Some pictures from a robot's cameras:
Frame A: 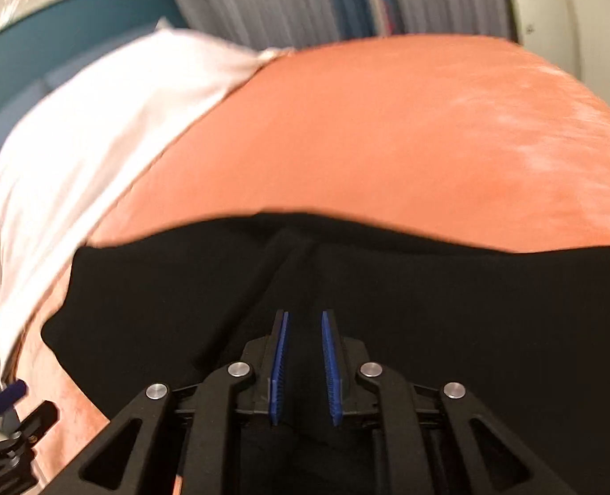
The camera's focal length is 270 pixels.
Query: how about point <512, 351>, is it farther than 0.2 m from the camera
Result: No.
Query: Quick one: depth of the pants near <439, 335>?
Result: It's 0.141 m away.
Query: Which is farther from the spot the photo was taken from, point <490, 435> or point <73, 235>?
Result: Farther: point <73, 235>
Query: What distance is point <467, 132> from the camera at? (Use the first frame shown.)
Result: The depth is 0.285 m.
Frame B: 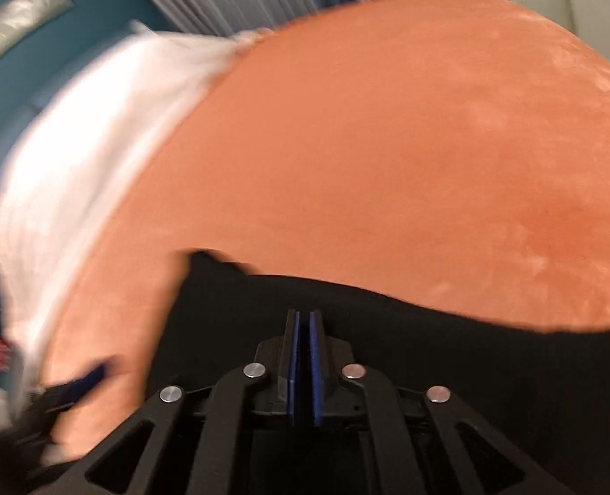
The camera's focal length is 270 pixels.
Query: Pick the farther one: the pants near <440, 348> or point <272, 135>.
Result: Farther: point <272, 135>
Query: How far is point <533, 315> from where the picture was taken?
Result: 0.108 m.
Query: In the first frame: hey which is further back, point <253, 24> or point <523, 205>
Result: Point <253, 24> is more distant.
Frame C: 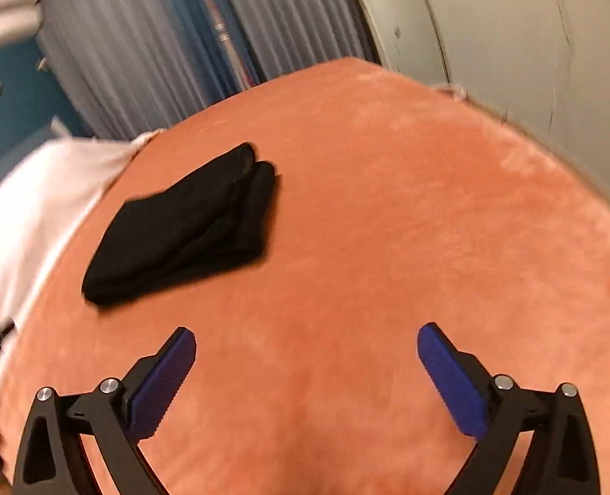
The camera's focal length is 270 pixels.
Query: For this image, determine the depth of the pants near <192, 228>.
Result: Its depth is about 0.257 m.
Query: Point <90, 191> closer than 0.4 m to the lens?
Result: No.
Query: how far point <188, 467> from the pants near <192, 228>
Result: I'd say 0.218 m.
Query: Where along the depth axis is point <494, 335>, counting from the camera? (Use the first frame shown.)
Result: Roughly 0.128 m.
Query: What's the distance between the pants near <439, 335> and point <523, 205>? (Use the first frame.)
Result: They're about 0.159 m apart.
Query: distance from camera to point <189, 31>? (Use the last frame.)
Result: It's 1.239 m away.
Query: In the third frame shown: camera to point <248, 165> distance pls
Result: 0.308 m or so.
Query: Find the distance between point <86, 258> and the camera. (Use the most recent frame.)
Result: It's roughly 0.473 m from the lens.
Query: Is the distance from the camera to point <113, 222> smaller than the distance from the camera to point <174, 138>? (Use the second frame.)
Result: Yes.
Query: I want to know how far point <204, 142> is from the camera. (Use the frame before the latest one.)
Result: It's about 0.416 m away.
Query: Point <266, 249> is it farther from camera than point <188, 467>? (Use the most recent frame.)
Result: Yes.
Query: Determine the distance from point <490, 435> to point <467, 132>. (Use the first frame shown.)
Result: Around 0.351 m.
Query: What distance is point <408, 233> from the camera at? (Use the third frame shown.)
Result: I'd estimate 0.223 m.
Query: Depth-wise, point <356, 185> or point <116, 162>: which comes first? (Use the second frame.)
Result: It looks like point <356, 185> is nearer.
